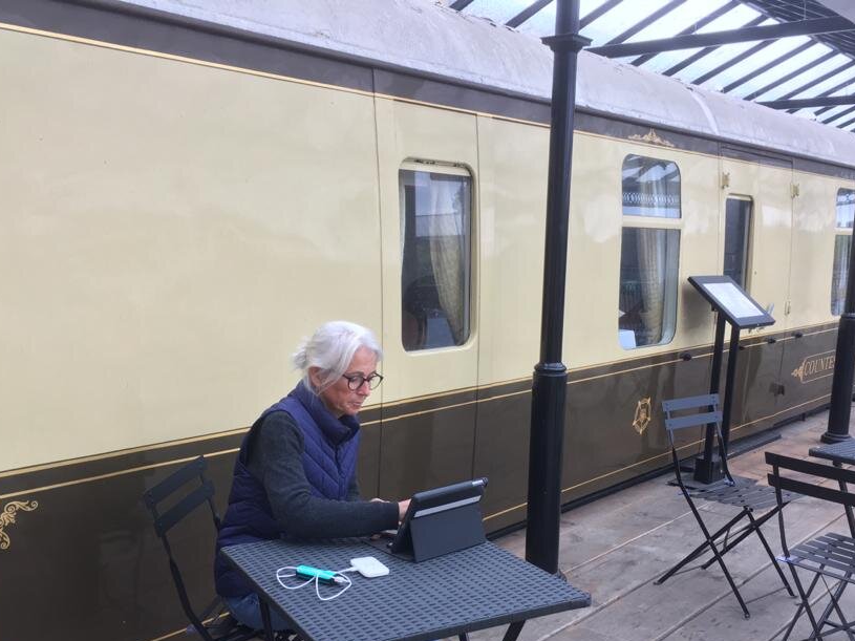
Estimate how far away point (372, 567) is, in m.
2.309
